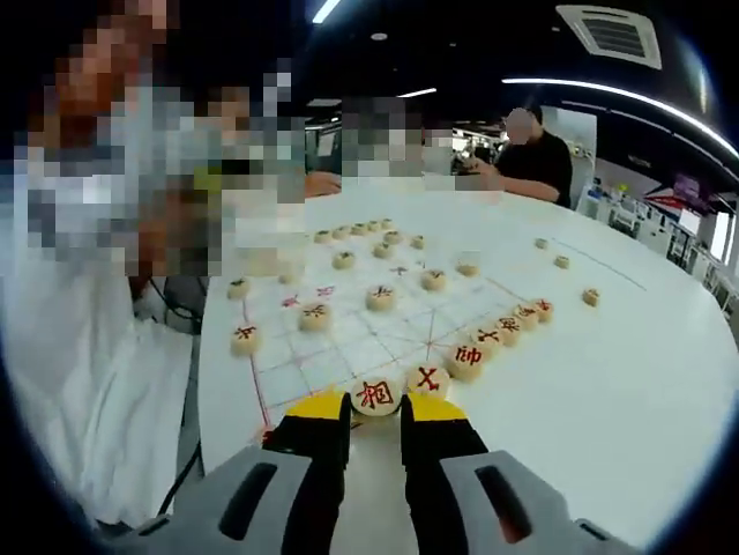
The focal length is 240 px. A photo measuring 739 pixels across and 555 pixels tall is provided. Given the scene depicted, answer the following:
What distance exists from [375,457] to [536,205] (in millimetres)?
917

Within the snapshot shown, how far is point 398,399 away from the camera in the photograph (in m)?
0.107

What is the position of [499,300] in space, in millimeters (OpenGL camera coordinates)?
(123, -20, -216)

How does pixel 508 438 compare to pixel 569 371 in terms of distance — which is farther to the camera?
pixel 569 371

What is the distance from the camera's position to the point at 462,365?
5.43 inches

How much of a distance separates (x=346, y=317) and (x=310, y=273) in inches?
3.58

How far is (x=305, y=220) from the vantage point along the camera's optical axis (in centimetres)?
45.4

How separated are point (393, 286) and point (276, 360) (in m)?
0.133

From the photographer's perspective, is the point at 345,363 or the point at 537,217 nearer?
the point at 345,363

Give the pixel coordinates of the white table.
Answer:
(624, 382)

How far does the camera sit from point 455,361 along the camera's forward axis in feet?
0.466

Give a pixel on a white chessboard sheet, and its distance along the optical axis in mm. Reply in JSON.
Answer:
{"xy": [346, 347], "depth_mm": 170}

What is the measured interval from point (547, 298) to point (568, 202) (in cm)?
104.6

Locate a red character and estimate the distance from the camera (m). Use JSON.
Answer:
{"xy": [374, 393], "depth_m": 0.108}

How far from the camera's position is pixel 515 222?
1.548 feet

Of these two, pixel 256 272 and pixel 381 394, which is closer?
pixel 381 394

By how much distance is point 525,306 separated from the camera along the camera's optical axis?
0.614 feet

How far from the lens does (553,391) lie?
0.119m

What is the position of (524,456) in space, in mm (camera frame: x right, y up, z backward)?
(82, -96, -87)

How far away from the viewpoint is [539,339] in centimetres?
16.5
